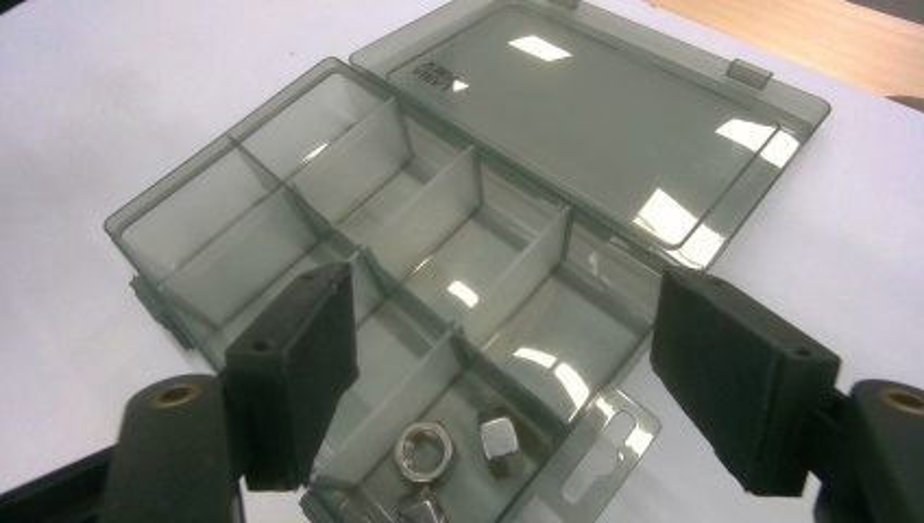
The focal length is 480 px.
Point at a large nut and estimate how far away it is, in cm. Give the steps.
Pixel: (497, 430)
Edges: (482, 448), (516, 439)
Size in the image = √((516 - 482)² + (448 - 439)²) = 35 px
Real size ≈ 1.1 cm
Depth = focal length · real size / size in the image = 480 · 1.1 / 35 = 15.1 cm
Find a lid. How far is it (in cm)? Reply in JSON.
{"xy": [659, 129], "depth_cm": 24.0}
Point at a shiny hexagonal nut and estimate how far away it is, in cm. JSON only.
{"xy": [415, 500], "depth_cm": 15.7}
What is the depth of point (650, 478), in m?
0.167
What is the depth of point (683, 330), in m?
0.089
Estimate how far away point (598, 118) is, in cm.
24.9
